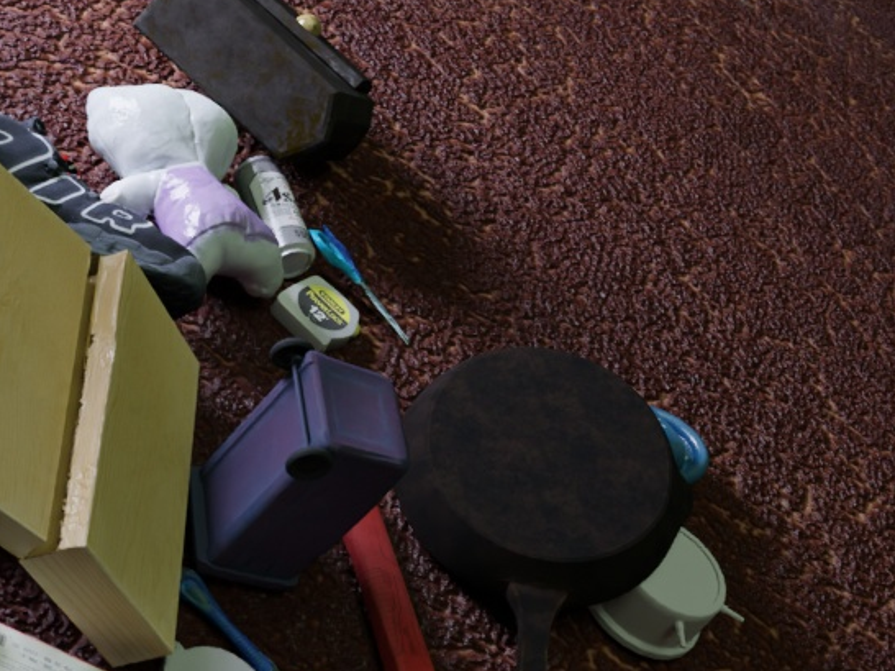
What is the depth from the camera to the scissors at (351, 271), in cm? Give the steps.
Edge pixels: (311, 227), (408, 341)
Physical span parallel to the image plane ≈ 12.7 cm
Apparent span = √((408 − 311)² + (341 − 227)²) = 150 px
Focal length ≈ 1500 px
Depth = focal length × physical span ÷ apparent span = 1500 × 12.7 ÷ 150 = 127.0 cm
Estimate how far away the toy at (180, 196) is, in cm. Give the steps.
Edge pixels: (181, 88), (256, 297)
Physical span parallel to the image plane ≈ 17.8 cm
Apparent span = √((256 − 181)² + (297 − 88)²) = 222 px
Depth = focal length × physical span ÷ apparent span = 1500 × 17.8 ÷ 222 = 120.3 cm
